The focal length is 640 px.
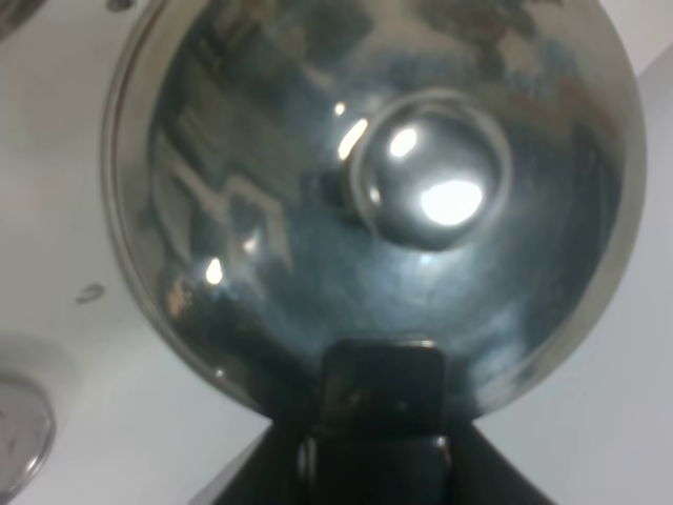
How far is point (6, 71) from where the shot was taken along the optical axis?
0.164 m

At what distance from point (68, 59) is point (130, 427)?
0.186m

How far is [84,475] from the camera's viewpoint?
11.68 inches

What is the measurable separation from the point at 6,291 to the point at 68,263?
2.0cm

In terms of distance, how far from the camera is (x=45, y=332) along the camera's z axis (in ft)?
0.732

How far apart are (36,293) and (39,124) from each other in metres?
0.061

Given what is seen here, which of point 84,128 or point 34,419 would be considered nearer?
point 84,128

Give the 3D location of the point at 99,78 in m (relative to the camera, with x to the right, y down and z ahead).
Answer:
(-0.067, -0.049, 0.181)

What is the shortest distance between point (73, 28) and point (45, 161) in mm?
41

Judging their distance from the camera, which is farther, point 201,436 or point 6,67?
point 201,436

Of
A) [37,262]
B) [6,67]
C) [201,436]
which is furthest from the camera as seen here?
[201,436]

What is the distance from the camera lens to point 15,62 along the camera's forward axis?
163 millimetres

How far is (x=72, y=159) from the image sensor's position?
7.59 inches

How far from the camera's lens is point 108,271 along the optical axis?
0.230m

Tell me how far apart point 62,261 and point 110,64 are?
7.0 cm

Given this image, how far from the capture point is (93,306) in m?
0.233

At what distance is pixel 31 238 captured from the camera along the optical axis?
201mm

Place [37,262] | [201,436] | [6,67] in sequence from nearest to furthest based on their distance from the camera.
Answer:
[6,67]
[37,262]
[201,436]

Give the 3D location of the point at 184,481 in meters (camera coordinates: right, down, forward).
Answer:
(-0.090, 0.132, 0.375)

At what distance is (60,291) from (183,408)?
0.125m

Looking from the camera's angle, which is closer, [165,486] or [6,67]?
[6,67]

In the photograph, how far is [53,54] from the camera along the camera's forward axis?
0.168m

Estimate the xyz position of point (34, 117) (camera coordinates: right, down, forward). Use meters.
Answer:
(-0.083, -0.037, 0.176)
